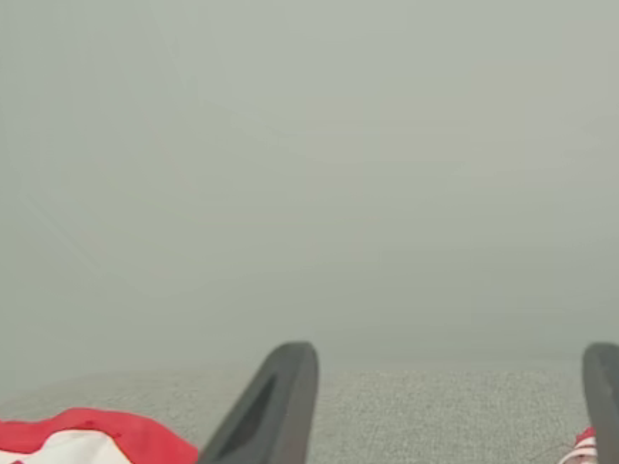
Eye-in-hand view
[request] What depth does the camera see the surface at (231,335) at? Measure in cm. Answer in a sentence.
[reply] From the lens, the surface at (231,335) is about 80.2 cm away.
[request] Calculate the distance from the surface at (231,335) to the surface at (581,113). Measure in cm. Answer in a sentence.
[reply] The real-world distance between the surface at (231,335) and the surface at (581,113) is approximately 43.9 cm.
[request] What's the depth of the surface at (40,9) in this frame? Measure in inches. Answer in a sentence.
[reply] The surface at (40,9) appears at a camera distance of 29.1 in.
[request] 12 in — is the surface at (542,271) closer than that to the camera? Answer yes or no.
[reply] no
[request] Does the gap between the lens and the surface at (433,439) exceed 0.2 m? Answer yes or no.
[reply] yes
